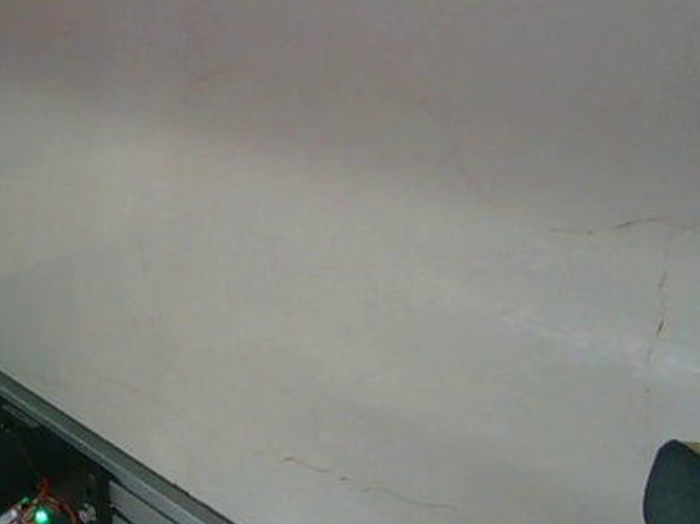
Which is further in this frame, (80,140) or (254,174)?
(80,140)

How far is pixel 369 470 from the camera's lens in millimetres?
329

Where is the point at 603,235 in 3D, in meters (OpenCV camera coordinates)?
(0.080, -0.009, 0.233)

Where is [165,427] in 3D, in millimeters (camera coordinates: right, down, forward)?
(-109, 98, 418)

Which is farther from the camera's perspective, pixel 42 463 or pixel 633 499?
pixel 42 463

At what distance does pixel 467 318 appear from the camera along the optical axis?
10.74 inches

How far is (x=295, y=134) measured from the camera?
0.954 ft

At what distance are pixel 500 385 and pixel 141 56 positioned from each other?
0.720 ft

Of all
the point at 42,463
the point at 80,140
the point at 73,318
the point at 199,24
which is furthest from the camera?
the point at 42,463

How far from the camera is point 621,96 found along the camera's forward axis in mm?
216

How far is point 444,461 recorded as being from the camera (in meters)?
0.302

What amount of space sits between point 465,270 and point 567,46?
86 mm

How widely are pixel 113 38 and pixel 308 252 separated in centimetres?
14.8

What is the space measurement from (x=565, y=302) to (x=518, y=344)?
0.025 m

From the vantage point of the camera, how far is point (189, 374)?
15.23 inches

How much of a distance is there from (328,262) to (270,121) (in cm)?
6.5

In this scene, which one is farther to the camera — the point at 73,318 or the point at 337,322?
the point at 73,318

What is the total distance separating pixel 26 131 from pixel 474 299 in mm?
293

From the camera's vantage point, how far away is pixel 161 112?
0.334 metres

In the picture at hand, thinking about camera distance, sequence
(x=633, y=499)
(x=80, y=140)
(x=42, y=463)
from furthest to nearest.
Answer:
(x=42, y=463)
(x=80, y=140)
(x=633, y=499)

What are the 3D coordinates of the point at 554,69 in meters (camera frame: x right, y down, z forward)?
(0.063, -0.060, 0.224)

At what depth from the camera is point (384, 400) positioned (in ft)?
1.015

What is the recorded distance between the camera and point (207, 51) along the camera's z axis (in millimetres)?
305
